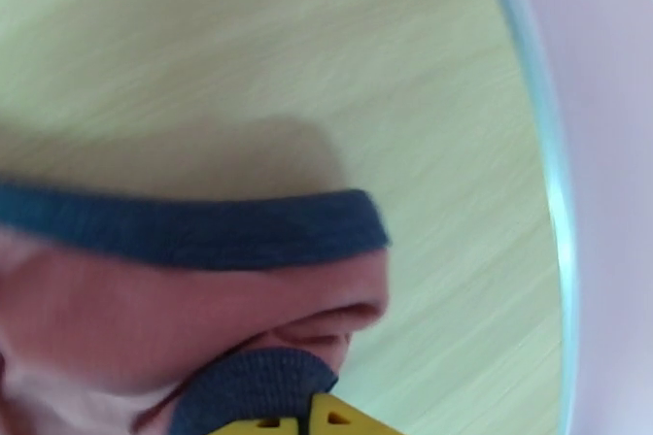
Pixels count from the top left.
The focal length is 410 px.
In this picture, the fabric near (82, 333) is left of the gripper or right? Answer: Left
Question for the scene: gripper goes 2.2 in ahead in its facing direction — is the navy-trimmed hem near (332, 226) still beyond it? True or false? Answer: False
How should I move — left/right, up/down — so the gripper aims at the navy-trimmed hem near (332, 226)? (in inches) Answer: 0 in to the right and 1 in up
